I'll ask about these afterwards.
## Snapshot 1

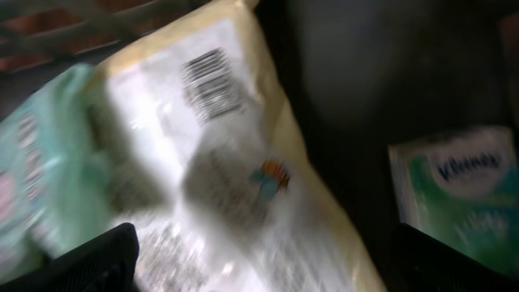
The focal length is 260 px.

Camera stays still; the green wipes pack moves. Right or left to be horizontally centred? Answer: left
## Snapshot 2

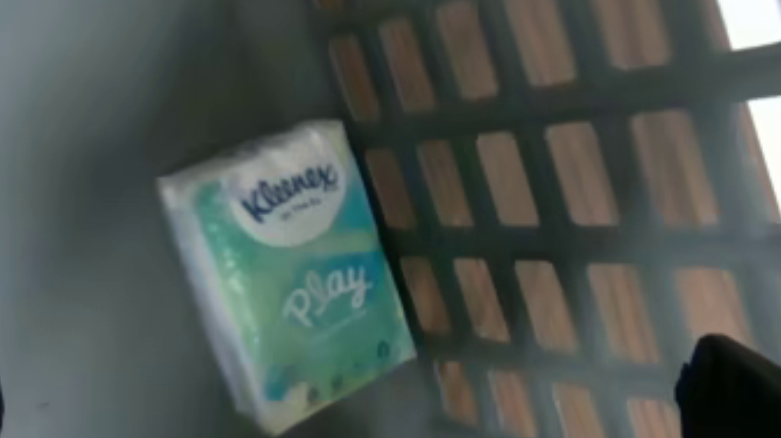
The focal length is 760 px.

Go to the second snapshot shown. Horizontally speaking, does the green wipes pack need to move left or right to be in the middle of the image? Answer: right
